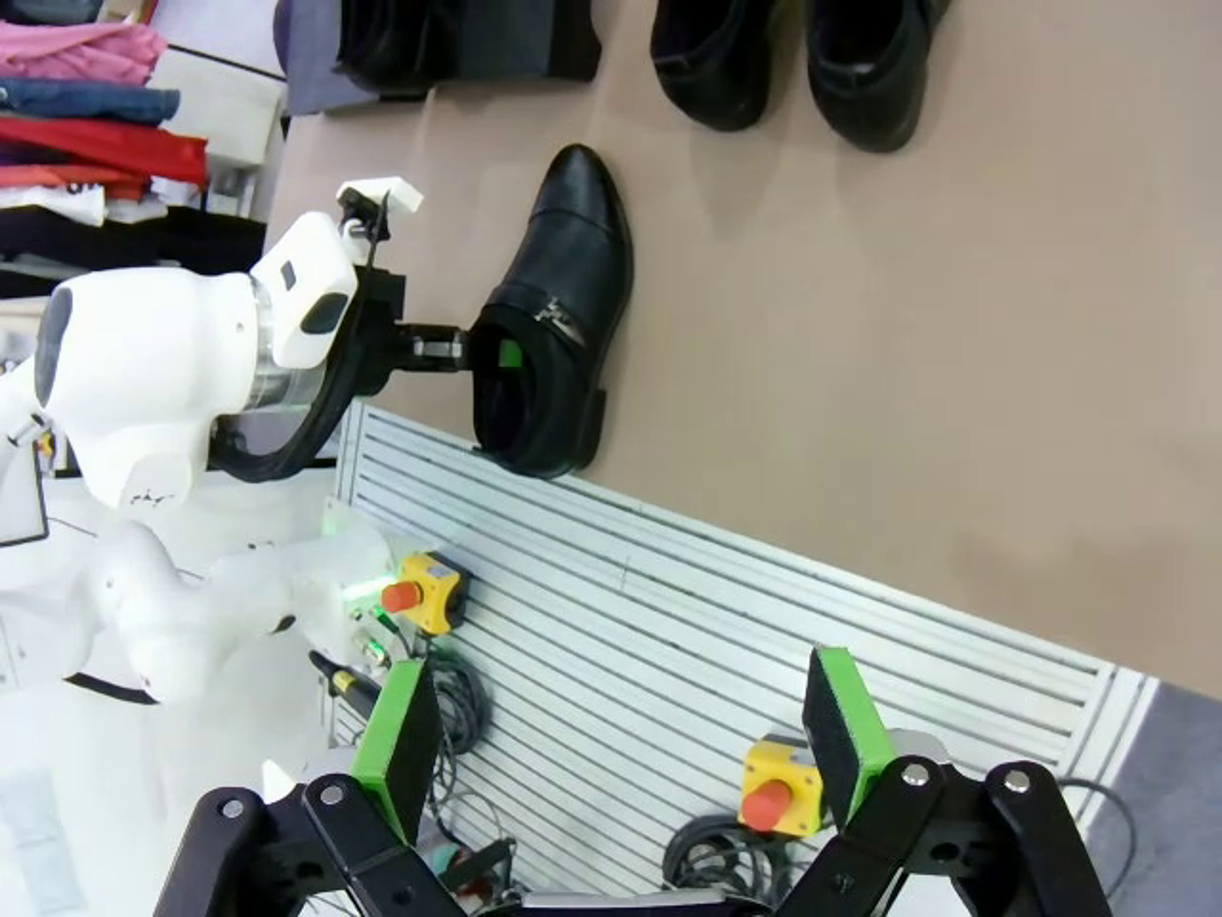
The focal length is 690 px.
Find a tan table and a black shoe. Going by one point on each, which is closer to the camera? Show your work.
Tan table: at (936, 365), depth ≈ 42.0 cm
Black shoe: at (569, 258), depth ≈ 51.4 cm
Compare the depths: 42.0 < 51.4
Answer: tan table
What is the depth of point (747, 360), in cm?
49.5
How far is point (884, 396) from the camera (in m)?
0.441
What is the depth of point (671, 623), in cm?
70.1
